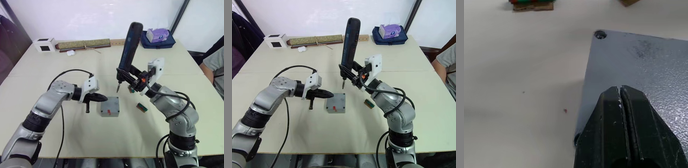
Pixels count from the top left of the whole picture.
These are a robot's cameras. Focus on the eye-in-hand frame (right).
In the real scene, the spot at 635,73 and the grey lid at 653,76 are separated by 1 centimetre, point to point.
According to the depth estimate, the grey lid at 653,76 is 11 centimetres from the camera.
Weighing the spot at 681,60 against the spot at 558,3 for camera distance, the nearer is the spot at 681,60.
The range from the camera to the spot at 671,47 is 12 centimetres.
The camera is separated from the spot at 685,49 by 12 centimetres.
